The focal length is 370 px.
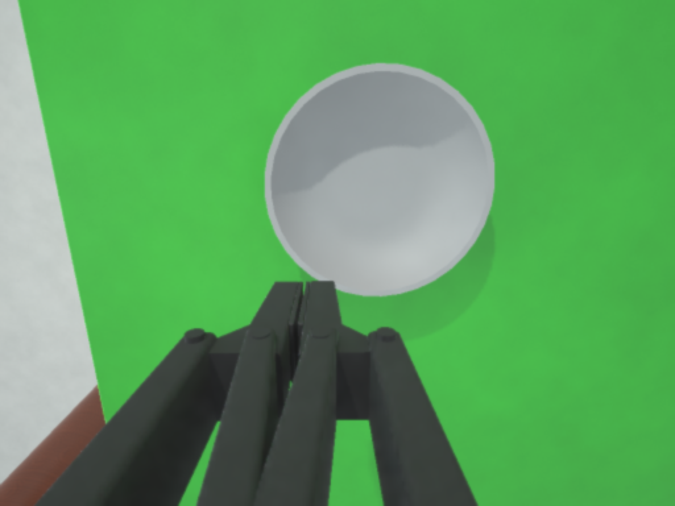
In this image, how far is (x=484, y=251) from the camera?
0.688ft

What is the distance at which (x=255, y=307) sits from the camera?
218 millimetres

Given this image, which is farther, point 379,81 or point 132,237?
point 132,237

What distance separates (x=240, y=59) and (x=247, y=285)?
118 mm

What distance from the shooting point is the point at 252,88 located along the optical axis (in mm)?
184

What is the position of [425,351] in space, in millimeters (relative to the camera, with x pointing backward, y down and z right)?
(-228, 61, 54)

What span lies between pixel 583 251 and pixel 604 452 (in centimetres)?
15.1

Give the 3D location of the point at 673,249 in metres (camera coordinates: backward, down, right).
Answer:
(-0.211, -0.002, 0.192)

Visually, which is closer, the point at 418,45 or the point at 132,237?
the point at 418,45

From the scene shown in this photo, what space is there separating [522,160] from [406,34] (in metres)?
0.087

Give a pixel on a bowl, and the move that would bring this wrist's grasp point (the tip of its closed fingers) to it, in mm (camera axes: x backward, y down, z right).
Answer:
[380, 179], offset (-66, -57, 34)

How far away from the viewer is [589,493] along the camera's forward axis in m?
0.263

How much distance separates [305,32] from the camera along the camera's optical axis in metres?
0.177

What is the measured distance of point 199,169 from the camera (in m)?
0.195

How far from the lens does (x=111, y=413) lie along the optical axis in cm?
23.8

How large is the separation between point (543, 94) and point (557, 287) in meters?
0.108

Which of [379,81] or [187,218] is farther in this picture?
[187,218]

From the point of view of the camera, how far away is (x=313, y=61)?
180 millimetres
